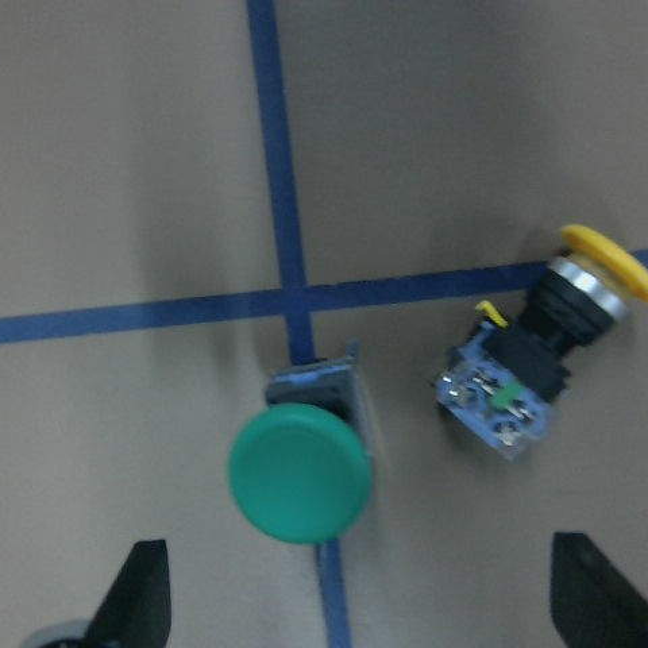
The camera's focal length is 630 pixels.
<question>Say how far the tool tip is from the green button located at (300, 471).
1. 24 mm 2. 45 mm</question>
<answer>1</answer>
